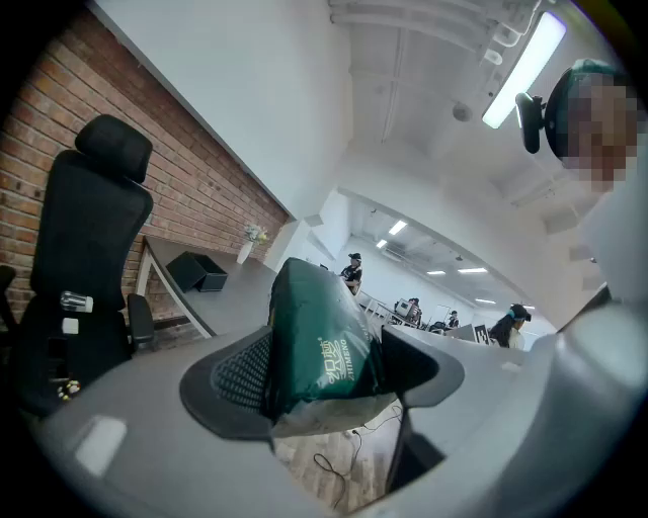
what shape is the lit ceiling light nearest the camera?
a long, straight bar

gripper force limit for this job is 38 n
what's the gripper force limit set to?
the gripper force limit is 38 n.

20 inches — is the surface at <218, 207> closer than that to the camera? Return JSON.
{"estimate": false}

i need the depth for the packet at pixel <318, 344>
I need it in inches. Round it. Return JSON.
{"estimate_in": 3}

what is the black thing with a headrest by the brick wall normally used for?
it's an office chair, used for sitting on.

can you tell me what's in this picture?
a gripper holds a shiny green packet in a bright office-like room, with a black chair by a brick wall and several people around.

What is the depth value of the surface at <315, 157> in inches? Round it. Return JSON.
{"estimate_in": 58}

